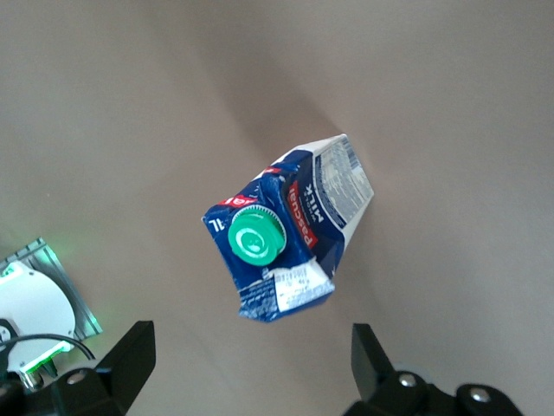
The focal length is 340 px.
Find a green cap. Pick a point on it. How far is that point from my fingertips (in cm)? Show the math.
Where the fingertips would meet: pixel (257, 331), depth ≈ 16.4 cm
Green cap: pixel (256, 236), depth ≈ 17.8 cm
Ahead = object depth - fingertip depth = 17.8 - 16.4 = 1.4 cm
Right of the fingertips ≈ -0.1 cm
Down from the fingertips ≈ -4.6 cm
Straight-line distance = √(ahead² + right² + down²) = √(1.4² + (-0.1)² + (-4.6)²) = 4.8 cm
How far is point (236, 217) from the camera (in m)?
0.187
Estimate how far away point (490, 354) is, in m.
0.352
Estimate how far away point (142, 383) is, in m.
0.137
